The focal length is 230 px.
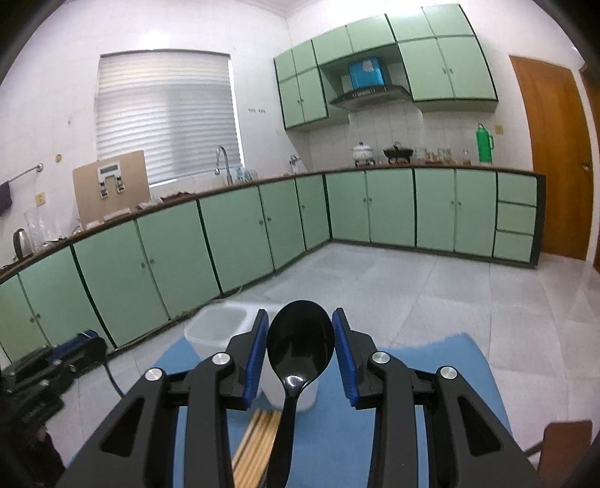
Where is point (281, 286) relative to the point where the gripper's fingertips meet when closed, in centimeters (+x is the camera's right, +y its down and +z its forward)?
(-14.0, 19.7, 159.9)

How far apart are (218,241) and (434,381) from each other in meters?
1.585

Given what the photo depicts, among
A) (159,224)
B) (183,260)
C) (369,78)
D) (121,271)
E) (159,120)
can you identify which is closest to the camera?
(121,271)

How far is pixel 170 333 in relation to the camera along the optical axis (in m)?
1.260

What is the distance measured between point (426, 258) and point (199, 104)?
2.513 meters

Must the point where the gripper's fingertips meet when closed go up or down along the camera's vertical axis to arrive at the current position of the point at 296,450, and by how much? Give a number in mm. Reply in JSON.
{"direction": "down", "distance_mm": 188}

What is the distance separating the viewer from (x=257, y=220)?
1729 mm

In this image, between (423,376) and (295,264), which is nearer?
(423,376)

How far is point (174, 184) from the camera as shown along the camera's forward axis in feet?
5.601

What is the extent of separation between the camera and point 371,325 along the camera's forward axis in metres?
1.145

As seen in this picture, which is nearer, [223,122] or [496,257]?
[496,257]

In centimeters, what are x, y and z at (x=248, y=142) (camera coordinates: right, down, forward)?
(-54.8, -120.0, 218.8)

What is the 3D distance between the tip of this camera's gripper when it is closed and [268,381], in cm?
14.9

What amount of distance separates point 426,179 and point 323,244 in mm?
1289

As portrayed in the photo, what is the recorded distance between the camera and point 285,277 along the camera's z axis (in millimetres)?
1865

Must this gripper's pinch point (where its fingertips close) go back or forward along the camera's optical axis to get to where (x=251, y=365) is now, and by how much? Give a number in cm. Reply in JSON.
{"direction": "back", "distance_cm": 5.5}

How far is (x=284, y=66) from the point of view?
2.120 metres

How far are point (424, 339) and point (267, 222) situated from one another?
4.552ft

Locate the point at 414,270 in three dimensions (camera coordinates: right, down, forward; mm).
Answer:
(886, 112, 1624)

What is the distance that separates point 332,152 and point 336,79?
0.973 metres

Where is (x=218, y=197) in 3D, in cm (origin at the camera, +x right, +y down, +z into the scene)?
(-55.5, -39.4, 146.9)

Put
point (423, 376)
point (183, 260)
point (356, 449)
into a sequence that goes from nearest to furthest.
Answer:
point (423, 376) → point (356, 449) → point (183, 260)

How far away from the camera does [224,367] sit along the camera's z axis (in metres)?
0.070

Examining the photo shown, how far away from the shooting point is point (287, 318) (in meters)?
0.107

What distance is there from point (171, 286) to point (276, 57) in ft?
9.452

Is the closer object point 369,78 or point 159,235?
point 159,235

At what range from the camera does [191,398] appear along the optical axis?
54 millimetres
